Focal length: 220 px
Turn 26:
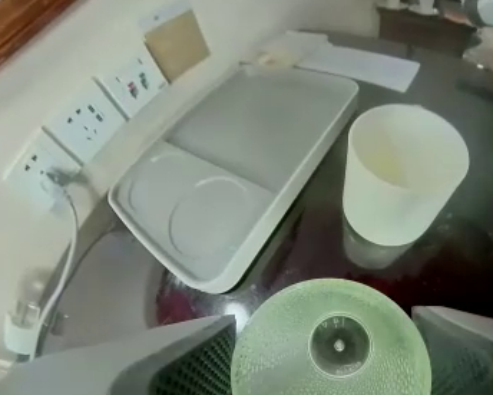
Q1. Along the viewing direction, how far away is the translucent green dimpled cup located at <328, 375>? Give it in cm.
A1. The translucent green dimpled cup located at <328, 375> sits about 6.3 cm away.

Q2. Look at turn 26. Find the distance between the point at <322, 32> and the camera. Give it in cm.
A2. Estimated at 45.8 cm.

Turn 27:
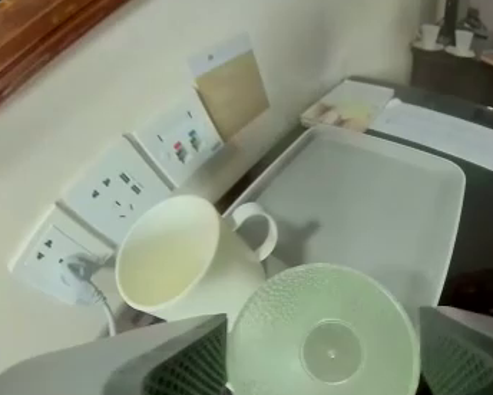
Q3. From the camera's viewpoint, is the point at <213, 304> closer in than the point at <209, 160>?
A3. yep

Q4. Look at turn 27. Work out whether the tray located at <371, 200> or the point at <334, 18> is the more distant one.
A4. My answer is the point at <334, 18>.

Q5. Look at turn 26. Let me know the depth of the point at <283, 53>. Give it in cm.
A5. I'd estimate 39.9 cm.

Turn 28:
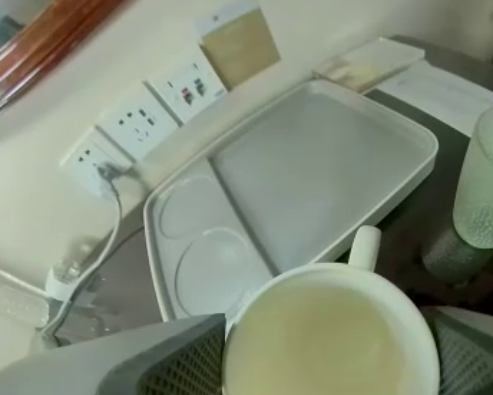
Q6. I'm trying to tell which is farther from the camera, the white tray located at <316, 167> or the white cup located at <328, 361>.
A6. The white tray is farther.

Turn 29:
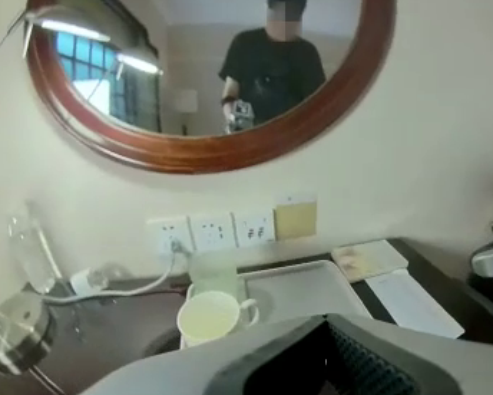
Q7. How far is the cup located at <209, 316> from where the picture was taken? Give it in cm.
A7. 28.0 cm or so.

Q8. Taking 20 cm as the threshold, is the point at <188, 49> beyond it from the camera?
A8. yep

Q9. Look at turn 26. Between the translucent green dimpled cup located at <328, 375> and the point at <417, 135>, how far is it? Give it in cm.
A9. About 16.3 cm, straight-line.

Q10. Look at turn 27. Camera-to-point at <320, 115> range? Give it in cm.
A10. The depth is 35.0 cm.

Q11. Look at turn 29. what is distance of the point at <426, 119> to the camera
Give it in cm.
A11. Maybe 43.1 cm.

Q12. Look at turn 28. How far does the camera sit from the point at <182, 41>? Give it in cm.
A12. About 28.7 cm.

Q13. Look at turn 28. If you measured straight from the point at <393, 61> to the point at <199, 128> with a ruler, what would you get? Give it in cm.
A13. approx 34.6 cm

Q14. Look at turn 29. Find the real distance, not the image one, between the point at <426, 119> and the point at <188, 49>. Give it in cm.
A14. Best guess: 59.4 cm.

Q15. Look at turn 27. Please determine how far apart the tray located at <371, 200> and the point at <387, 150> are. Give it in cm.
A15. Somewhere around 8.8 cm.

